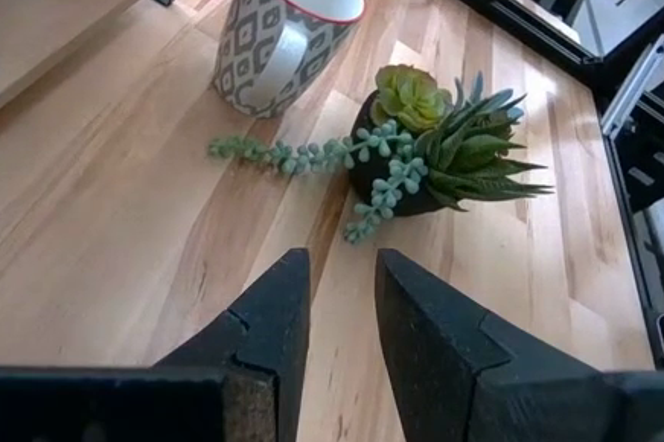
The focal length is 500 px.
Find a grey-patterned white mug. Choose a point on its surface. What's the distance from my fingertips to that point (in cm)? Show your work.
Where the fingertips would meet: pixel (349, 272), depth ≈ 11.0 cm
Grey-patterned white mug: pixel (277, 23), depth ≈ 29.8 cm
Ahead = object depth − fingertip depth = 29.8 − 11.0 = 18.8 cm
Right of the fingertips ≈ -2.5 cm
Down from the fingertips ≈ -11.7 cm
Total distance = √(ahead² + right² + down²) = √(18.8² + (-2.5)² + (-11.7)²) = 22.3 cm
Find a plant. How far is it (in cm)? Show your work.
Pixel: (413, 102)
Edges: (378, 92), (451, 108)
Apparent size = √((451 − 378)² + (108 − 92)²) = 75 px
True size ≈ 5.4 cm
Distance = focal length × true size / apparent size = 500 × 5.4 / 75 = 36.0 cm
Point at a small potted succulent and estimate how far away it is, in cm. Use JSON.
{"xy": [427, 145], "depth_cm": 32.1}
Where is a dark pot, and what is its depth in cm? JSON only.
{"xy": [369, 171], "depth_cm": 34.2}
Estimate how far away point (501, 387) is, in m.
0.055
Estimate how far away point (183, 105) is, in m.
0.351
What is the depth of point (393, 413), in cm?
28.8
